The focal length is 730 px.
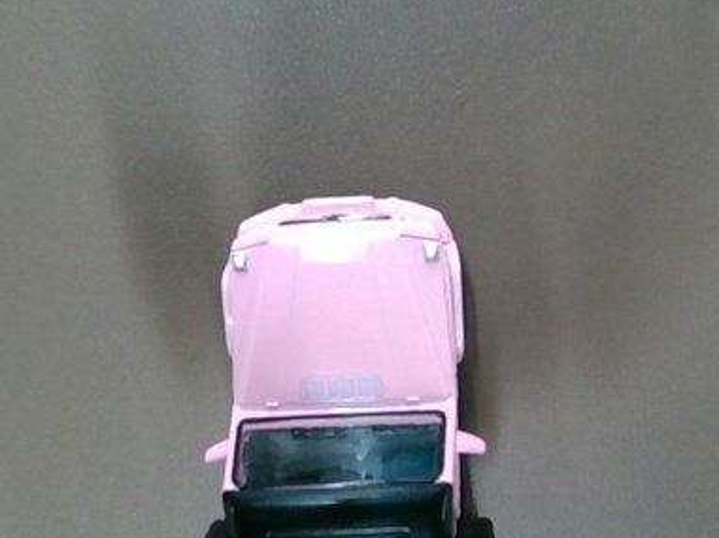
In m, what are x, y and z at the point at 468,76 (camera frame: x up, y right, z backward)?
(0.043, 0.025, -0.164)

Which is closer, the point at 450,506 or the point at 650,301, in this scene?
the point at 450,506

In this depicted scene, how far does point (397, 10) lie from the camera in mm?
163

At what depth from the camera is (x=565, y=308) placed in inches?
6.67

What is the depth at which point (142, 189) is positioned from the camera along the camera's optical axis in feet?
0.56

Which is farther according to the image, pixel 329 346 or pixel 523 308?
pixel 523 308

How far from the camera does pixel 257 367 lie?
14.6 centimetres

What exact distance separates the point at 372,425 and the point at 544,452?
2.24 inches

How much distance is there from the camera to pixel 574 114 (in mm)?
163

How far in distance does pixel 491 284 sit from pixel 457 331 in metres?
0.02

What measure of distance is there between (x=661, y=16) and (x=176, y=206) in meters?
0.12

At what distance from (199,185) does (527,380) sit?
0.09 m

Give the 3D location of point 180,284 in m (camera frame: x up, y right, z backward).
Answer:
(-0.004, -0.042, -0.175)

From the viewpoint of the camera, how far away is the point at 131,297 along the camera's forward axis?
0.578 feet

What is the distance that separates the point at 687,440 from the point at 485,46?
105 mm

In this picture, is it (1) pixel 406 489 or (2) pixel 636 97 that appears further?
(2) pixel 636 97

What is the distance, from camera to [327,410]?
0.14 meters

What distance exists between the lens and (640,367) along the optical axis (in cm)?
17.0

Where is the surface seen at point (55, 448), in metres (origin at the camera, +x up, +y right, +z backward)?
(-0.044, -0.075, -0.183)

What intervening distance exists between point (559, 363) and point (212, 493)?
0.09 meters

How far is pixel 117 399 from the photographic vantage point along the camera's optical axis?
18.0 centimetres
